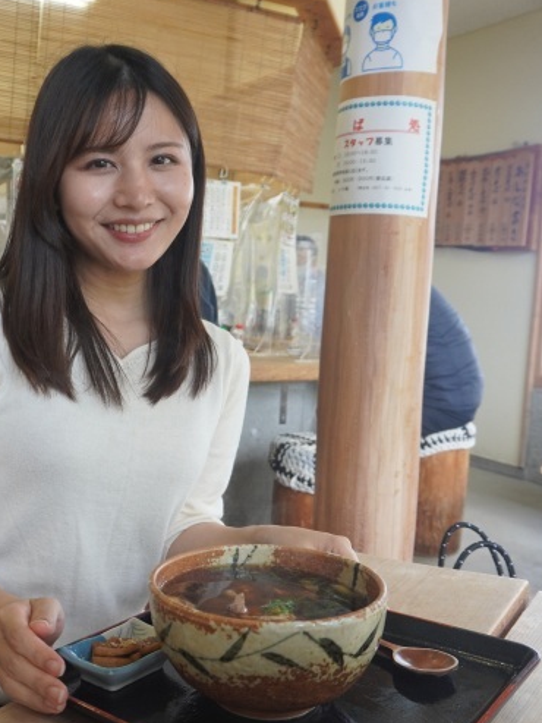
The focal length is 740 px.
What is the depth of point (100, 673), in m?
0.762
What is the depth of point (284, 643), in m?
0.633
